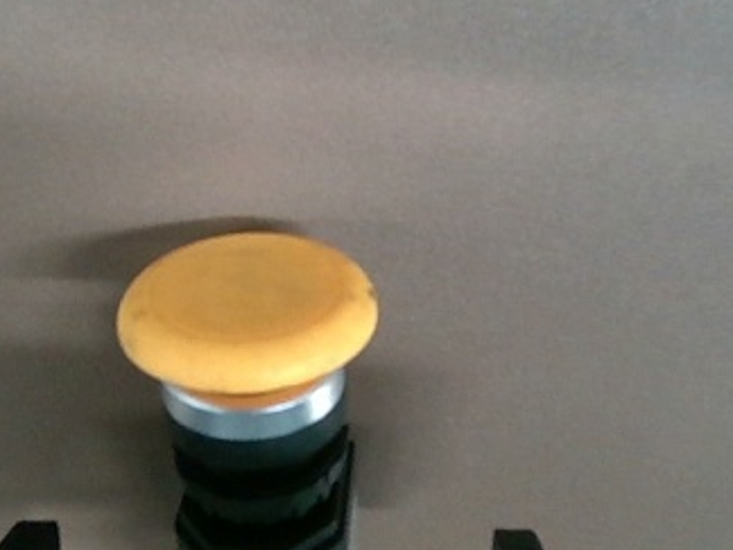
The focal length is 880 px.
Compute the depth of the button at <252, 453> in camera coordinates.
13.2 centimetres.
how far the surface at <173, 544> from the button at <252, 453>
6.3 centimetres.
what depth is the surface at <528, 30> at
14.6 centimetres.
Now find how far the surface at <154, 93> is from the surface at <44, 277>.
3.8 centimetres.
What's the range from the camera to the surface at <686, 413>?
19.0 centimetres.
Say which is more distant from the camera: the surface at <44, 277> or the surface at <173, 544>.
The surface at <173, 544>.
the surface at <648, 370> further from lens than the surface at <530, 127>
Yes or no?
Yes.
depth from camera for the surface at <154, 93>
14.0 centimetres.
